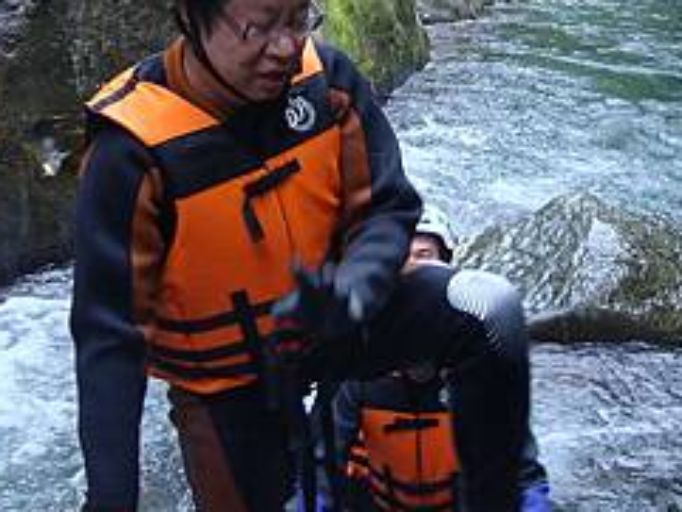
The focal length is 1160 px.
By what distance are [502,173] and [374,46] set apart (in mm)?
1502

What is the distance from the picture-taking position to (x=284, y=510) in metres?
2.78

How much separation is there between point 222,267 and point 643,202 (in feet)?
13.0

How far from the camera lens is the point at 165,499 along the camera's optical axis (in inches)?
141

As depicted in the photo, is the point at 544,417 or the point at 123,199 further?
the point at 544,417

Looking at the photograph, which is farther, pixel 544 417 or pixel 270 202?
pixel 544 417

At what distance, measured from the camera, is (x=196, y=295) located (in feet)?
8.11

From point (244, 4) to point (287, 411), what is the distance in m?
0.87

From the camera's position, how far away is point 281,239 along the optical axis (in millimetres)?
2481

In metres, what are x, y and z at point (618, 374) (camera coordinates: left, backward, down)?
(-1.02, -4.31, 0.43)

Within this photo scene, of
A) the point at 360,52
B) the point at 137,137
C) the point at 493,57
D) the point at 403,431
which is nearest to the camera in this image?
the point at 137,137

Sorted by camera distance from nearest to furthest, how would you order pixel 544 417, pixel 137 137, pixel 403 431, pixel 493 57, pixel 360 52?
pixel 137 137 < pixel 403 431 < pixel 544 417 < pixel 360 52 < pixel 493 57

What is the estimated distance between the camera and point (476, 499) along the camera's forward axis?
293cm

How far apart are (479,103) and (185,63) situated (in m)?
5.20

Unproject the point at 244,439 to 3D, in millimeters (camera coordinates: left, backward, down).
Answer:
(211, -2602, 399)

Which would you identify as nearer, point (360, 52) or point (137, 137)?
point (137, 137)

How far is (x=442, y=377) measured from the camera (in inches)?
113

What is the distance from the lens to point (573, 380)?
4286mm

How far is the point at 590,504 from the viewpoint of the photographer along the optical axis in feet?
11.7

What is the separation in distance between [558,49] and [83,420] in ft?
24.8

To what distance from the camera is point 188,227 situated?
2.40 m

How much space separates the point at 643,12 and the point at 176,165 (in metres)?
9.81

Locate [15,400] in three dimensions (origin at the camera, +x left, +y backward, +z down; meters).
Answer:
(1.11, -4.03, 0.48)
